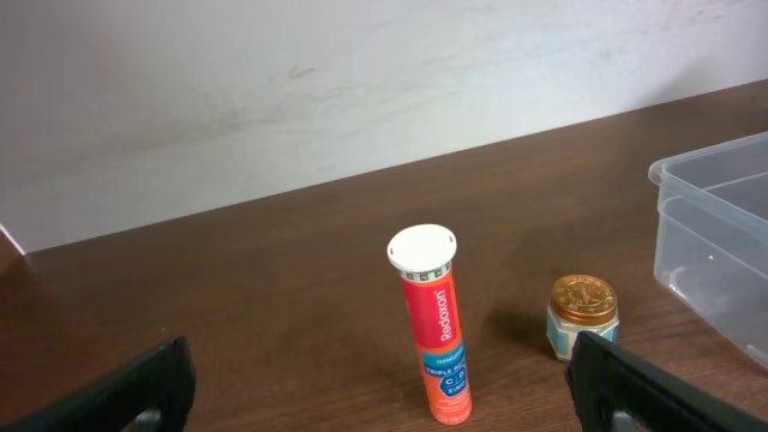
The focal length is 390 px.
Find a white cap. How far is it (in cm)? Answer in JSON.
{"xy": [423, 246], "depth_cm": 18.1}
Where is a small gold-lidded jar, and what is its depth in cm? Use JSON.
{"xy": [582, 310], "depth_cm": 23.9}
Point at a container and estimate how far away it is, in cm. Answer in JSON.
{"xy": [711, 265], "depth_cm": 25.3}
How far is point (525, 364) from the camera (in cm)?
27.5
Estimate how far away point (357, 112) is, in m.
0.576
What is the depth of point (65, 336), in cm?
41.4
